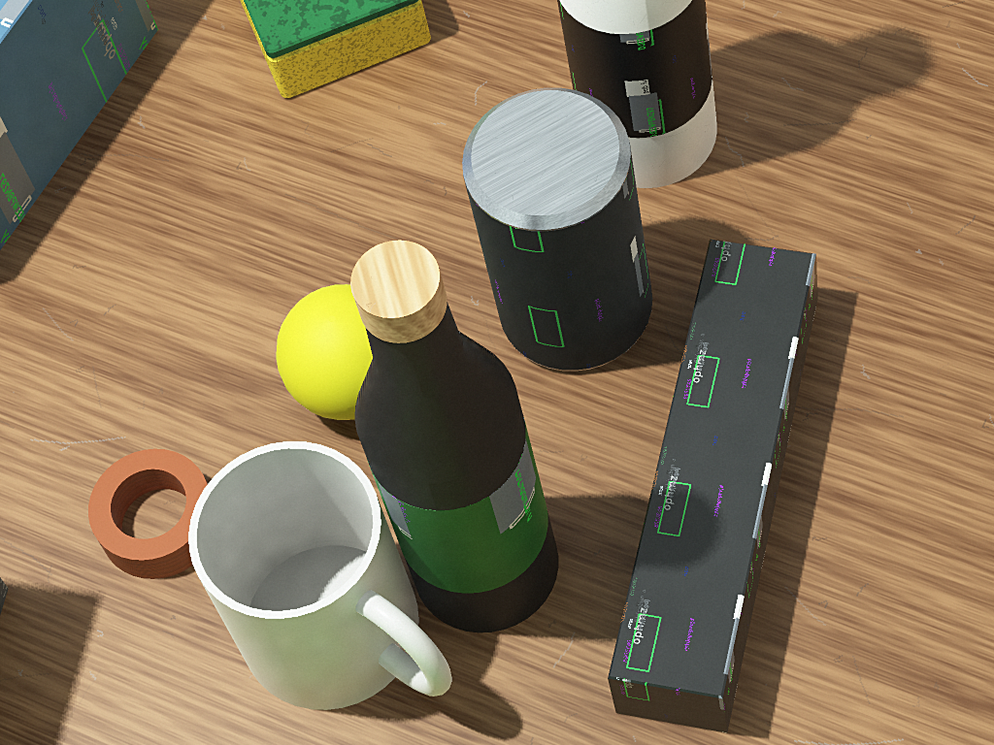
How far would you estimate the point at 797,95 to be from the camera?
115.8cm

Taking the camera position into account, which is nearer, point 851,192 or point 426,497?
point 426,497

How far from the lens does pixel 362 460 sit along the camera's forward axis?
43.24 inches

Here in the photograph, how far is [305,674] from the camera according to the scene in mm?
1014

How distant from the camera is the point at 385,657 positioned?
1025 millimetres

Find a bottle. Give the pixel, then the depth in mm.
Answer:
(448,450), 924 mm

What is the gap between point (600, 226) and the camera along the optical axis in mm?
1012

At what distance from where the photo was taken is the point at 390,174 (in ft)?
3.824

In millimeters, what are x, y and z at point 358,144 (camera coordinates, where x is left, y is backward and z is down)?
(62, -1175, -103)

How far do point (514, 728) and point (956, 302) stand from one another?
0.855ft

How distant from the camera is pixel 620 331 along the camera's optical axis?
42.73 inches

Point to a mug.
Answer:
(297, 557)

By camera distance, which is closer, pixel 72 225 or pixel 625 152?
pixel 625 152

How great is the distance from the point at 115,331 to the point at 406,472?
25.6cm

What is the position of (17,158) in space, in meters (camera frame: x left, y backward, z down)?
(0.212, -1.155, -0.095)

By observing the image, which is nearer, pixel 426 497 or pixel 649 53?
pixel 426 497

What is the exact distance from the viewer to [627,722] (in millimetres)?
1028

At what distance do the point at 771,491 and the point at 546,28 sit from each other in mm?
268

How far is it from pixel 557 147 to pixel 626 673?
205 millimetres
